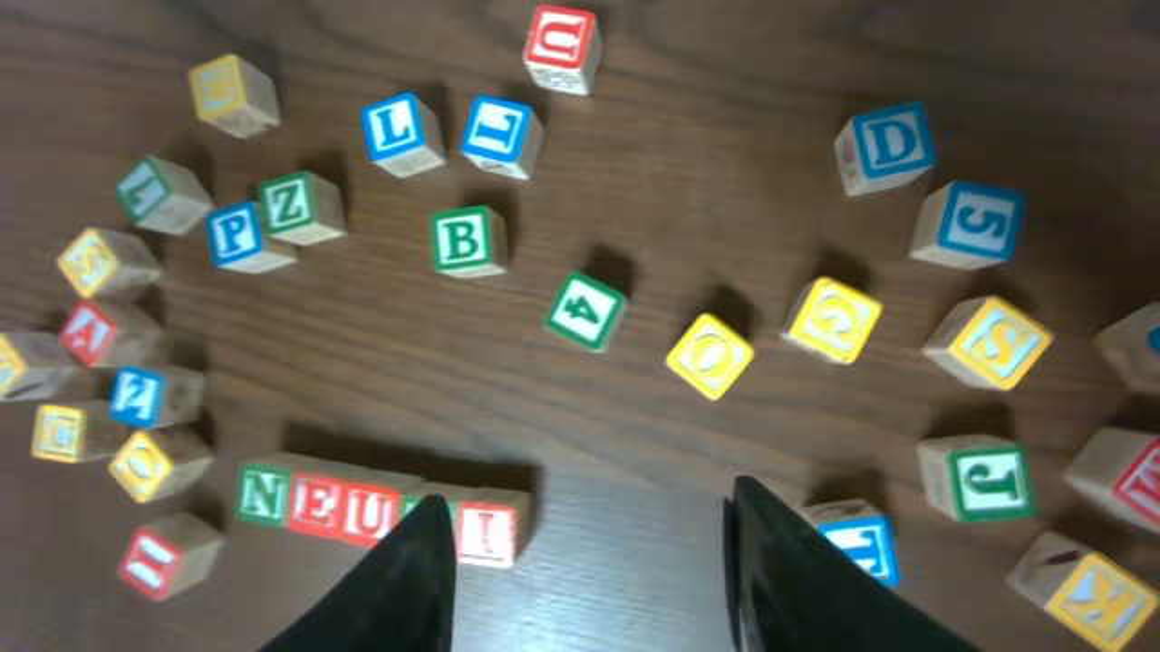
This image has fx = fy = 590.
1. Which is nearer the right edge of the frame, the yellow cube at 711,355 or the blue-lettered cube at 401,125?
the yellow cube
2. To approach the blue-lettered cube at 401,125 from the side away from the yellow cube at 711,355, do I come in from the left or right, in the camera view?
left
